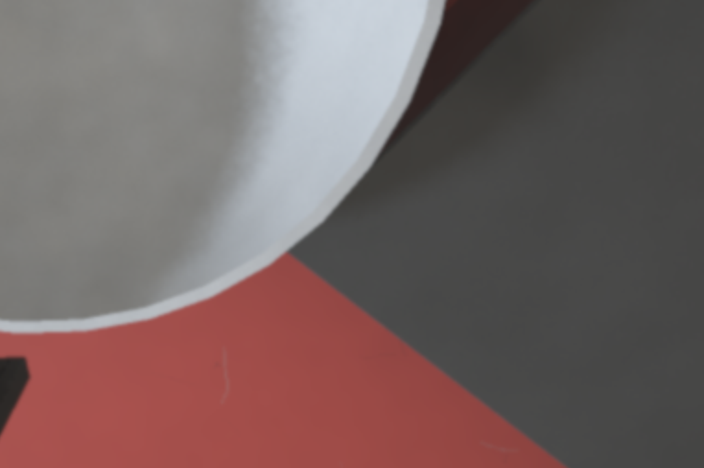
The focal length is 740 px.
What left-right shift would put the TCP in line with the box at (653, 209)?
2.7in right
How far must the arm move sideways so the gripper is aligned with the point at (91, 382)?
3.4in left
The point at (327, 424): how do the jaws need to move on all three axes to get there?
0.2in left, 4.6in down, 4.5in forward
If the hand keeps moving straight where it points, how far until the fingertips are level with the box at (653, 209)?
2.7in
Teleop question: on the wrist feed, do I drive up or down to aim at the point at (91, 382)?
down
